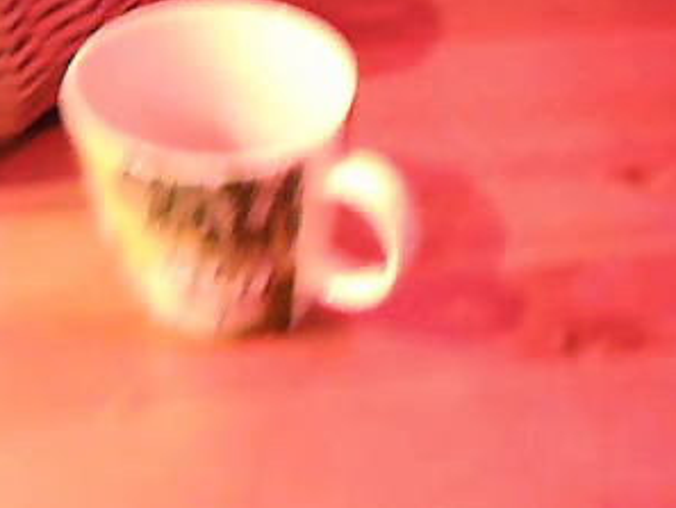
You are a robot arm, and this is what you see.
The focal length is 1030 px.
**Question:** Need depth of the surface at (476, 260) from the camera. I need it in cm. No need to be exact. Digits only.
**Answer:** 37

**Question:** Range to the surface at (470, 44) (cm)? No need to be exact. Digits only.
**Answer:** 46

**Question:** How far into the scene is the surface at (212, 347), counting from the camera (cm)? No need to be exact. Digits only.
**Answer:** 33

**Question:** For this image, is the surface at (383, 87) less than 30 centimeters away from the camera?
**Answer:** No.

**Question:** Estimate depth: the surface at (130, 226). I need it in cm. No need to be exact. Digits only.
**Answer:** 30

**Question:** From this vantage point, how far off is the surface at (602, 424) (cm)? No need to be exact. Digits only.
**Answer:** 32

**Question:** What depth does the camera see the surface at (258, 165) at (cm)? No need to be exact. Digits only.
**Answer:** 27

